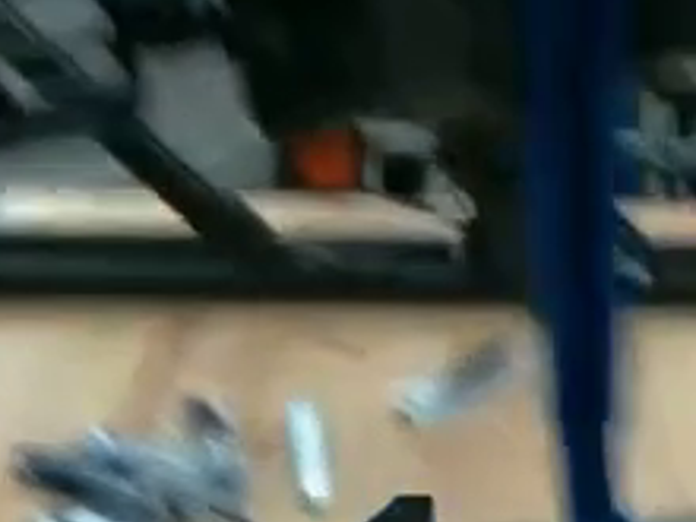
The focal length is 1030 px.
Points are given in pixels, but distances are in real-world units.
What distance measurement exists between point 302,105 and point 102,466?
312 millimetres

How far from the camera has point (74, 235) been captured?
650 millimetres

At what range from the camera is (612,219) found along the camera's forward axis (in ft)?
0.343

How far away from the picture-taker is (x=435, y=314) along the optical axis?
58.0cm

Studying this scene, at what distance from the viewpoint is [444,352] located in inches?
21.25

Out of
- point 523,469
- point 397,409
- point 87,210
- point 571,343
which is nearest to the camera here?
point 571,343

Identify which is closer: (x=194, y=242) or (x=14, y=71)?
(x=14, y=71)

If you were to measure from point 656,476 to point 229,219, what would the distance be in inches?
11.04

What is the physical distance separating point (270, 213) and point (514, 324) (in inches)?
7.46

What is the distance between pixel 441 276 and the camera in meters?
0.590

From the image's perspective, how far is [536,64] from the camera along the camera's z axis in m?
0.095

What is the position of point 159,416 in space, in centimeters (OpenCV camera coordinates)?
(-8.6, 7.3, 48.3)

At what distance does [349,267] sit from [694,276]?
202 mm

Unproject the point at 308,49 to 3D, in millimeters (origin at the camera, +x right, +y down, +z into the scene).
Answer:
(-5, -29, 146)

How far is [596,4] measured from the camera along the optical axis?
3.44 inches

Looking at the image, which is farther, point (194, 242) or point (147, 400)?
point (194, 242)

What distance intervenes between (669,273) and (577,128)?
1.708 ft

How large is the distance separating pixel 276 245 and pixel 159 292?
2.83 inches

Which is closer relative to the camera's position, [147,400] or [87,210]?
[147,400]

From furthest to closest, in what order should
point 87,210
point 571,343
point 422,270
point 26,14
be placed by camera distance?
1. point 87,210
2. point 422,270
3. point 26,14
4. point 571,343

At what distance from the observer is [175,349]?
0.548 meters

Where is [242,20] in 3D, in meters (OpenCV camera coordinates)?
(-0.014, -0.033, 0.146)

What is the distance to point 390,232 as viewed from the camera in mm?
643
